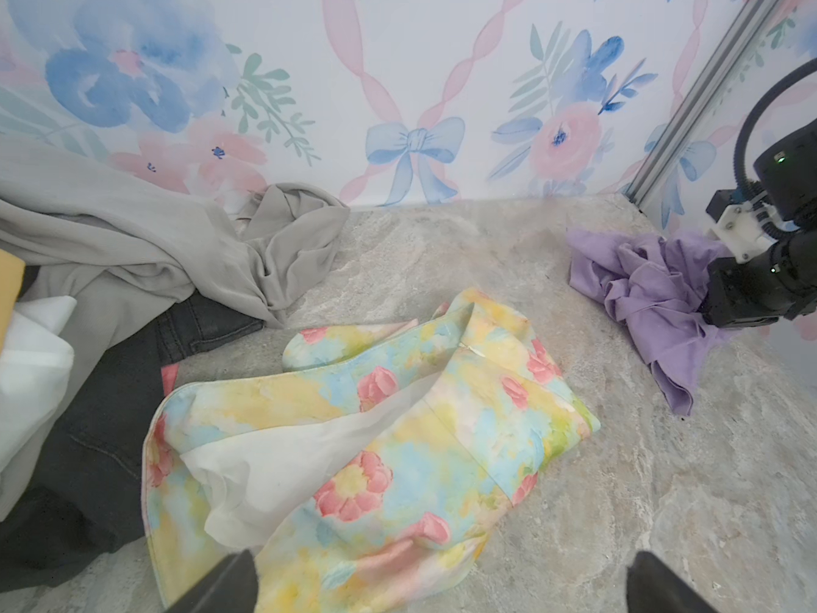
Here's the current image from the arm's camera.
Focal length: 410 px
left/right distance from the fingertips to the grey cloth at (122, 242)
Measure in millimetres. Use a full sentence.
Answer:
In the left-right direction, the grey cloth at (122, 242) is displaced from the claw by 209mm to the left.
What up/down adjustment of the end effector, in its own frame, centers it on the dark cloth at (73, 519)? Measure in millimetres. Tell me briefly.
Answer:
Move 115mm down.
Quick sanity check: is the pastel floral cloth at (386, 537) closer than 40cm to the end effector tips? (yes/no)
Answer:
yes
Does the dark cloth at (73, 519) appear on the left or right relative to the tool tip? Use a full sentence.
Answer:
Measured against the claw, the dark cloth at (73, 519) lies left.
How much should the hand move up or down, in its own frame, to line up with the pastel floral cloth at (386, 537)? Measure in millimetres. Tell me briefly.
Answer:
Go 136mm down.
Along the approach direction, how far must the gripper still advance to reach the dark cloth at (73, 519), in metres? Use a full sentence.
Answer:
In the pointing direction, the distance still to close between the jaws and the dark cloth at (73, 519) is 0.119m.
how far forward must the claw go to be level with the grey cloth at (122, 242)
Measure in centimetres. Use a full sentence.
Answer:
The grey cloth at (122, 242) lies ahead of the gripper tips, along the gripper axis, by 21.4cm.
